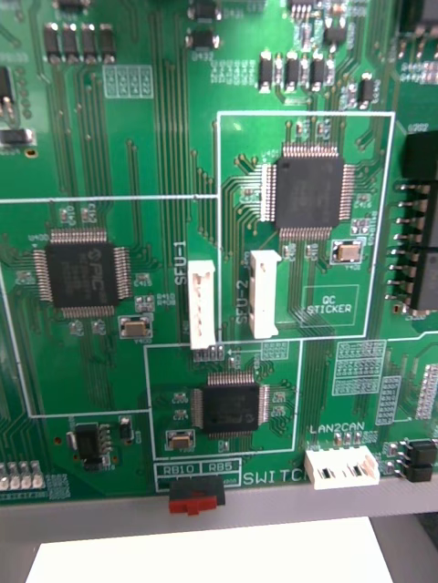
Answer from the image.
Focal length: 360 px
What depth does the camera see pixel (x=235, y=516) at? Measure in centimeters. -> 7.3 centimeters
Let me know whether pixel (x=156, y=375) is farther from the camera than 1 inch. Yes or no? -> Yes
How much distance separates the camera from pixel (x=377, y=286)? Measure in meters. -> 0.058 meters
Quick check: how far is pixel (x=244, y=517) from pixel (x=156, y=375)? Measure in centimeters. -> 3.8 centimeters
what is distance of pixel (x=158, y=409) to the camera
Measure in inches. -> 2.5 inches
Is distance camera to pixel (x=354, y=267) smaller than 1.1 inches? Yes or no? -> No
